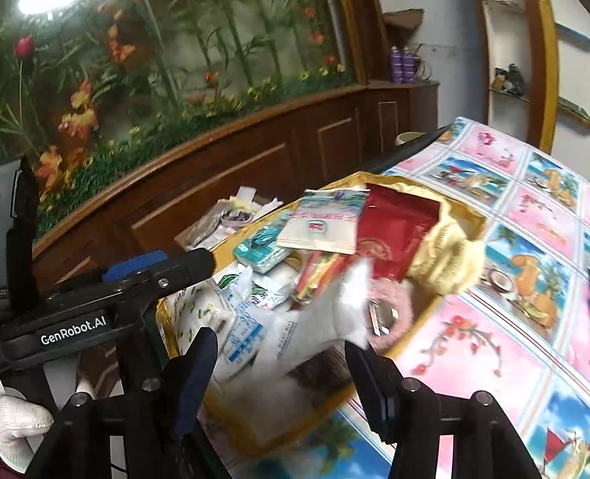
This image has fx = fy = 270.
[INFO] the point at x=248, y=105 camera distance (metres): 0.904
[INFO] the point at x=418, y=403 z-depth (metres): 0.061
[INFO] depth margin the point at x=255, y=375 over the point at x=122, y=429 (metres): 0.114
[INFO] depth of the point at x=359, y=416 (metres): 0.149
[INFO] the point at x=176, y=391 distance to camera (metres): 0.068
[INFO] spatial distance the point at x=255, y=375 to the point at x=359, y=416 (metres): 0.080
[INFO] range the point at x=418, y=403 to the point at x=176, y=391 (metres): 0.076
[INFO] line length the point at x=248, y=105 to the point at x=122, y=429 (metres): 1.031
